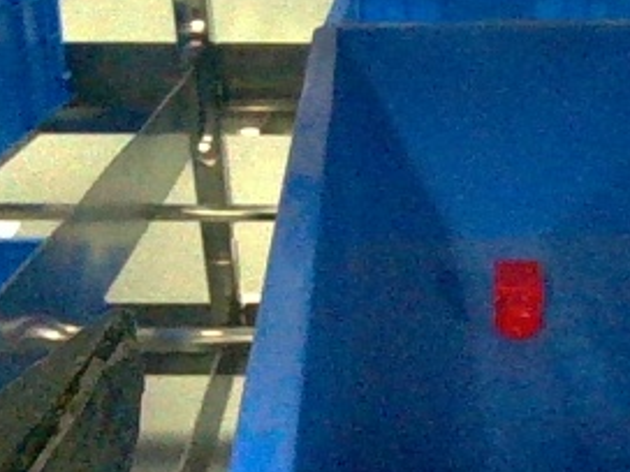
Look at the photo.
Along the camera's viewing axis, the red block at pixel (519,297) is 584 millimetres out.
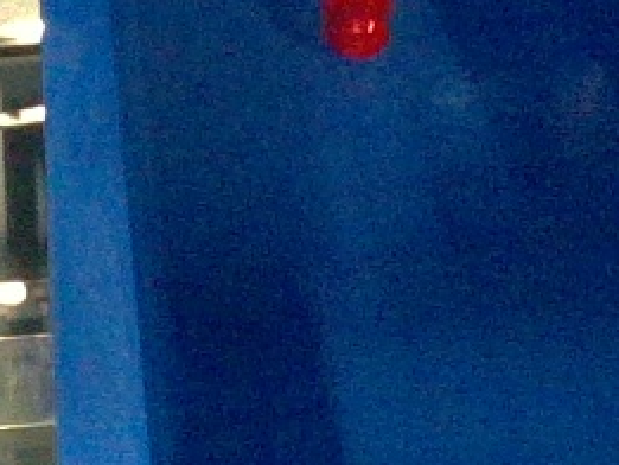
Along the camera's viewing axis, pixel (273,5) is 489 millimetres out.
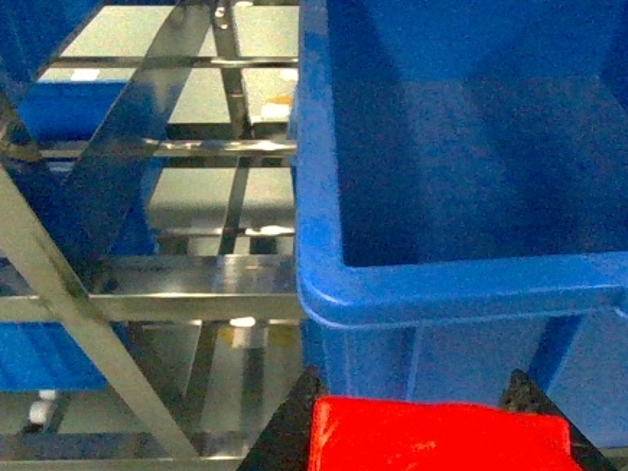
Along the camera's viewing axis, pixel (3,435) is 808 millimetres out.
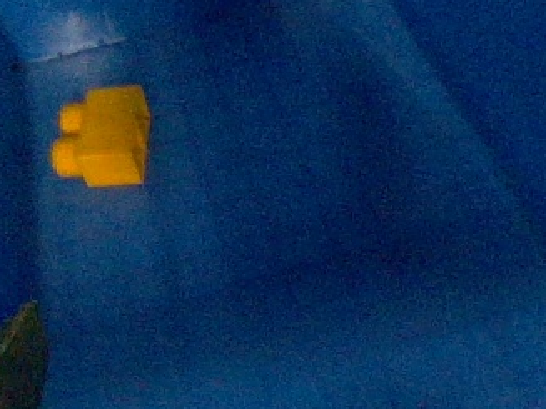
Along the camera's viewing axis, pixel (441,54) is 477 millimetres out.
